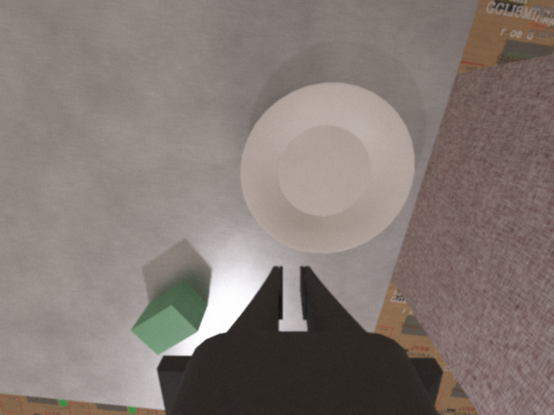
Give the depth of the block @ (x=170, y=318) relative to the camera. 29.6 centimetres
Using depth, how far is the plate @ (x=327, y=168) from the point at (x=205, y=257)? 17.3 centimetres
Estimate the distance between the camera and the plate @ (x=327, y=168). 28.0 centimetres
